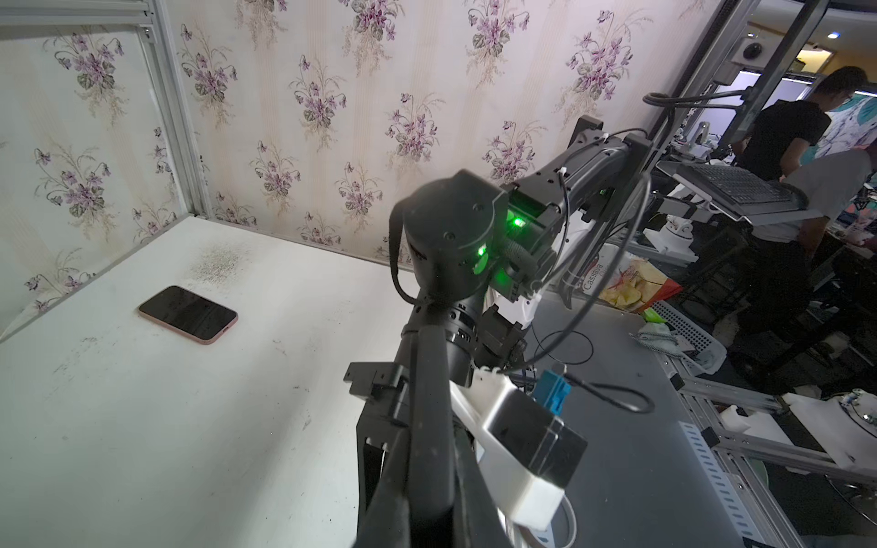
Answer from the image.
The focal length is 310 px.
What is the longest dimension of the phone?
roughly 155 mm
Determine whether the phone is narrower than 200 mm.
yes
what is distance of the phone to the camera
roughly 565 mm
